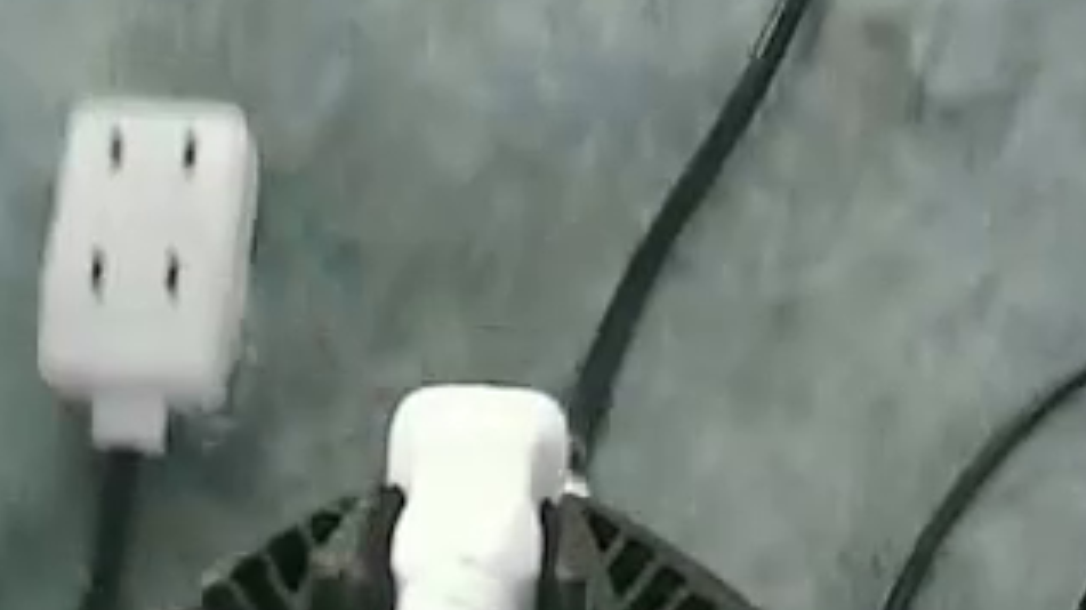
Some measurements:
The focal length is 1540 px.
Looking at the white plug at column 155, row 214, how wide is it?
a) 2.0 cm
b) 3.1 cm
b
